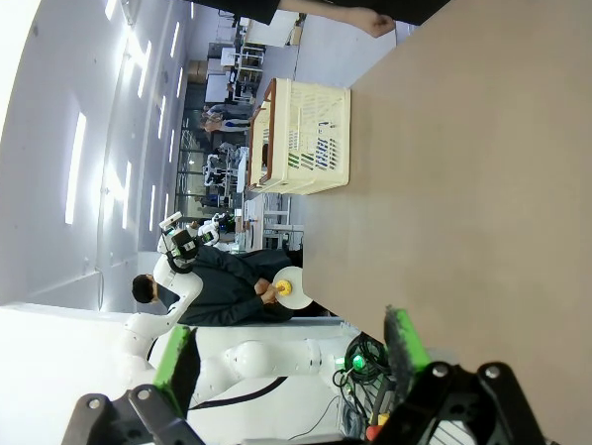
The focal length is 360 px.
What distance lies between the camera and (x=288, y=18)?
407.5 centimetres

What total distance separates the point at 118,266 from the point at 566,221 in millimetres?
4247

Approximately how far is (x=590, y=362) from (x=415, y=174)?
0.422 m

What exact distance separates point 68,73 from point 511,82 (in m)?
3.205

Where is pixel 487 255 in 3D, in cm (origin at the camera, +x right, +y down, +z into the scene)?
(24.7, 4.2, 41.6)

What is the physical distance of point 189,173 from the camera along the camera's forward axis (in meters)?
4.966

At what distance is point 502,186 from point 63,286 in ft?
10.534

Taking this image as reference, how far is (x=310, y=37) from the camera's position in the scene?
4077 millimetres

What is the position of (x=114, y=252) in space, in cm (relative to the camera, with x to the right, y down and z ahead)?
(-206.8, 33.4, 371.6)

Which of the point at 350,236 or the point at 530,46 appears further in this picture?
the point at 350,236

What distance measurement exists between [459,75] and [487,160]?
148 millimetres

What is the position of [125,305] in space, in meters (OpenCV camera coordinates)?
(-2.097, 1.017, 3.981)

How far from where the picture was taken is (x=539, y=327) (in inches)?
12.61

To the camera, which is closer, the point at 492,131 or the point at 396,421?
the point at 396,421

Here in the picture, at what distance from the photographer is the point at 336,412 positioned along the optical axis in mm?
1182

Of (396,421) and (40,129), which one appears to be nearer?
(396,421)

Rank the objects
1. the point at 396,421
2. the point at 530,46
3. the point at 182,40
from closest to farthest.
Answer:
the point at 396,421 < the point at 530,46 < the point at 182,40

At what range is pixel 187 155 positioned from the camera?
4977mm

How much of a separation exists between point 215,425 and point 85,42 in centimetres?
325.2

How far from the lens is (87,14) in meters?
2.507

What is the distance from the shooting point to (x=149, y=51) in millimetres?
4190

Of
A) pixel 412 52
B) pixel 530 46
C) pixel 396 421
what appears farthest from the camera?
pixel 412 52

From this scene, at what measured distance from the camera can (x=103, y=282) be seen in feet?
11.177
